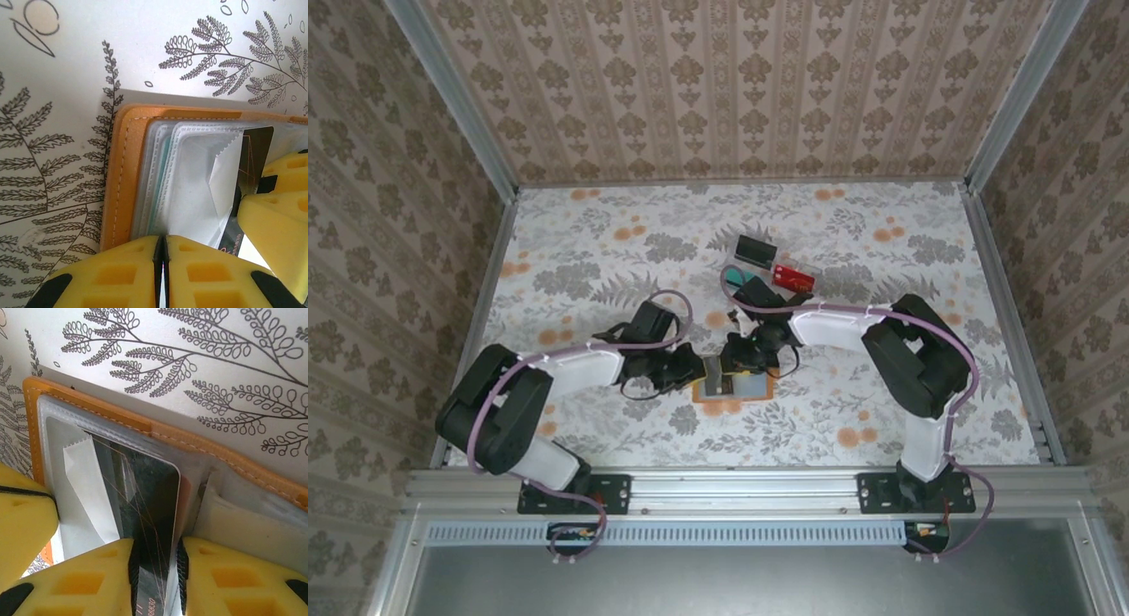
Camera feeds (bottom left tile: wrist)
tool tip to the dark credit card at 145,488, in tool frame
a) left: 0.4 cm, then down: 2.5 cm, then back: 0.0 cm
b) left: 0.4 cm, then up: 2.5 cm, then back: 0.0 cm
b) left: 0.4 cm, then up: 2.5 cm, then back: 0.0 cm
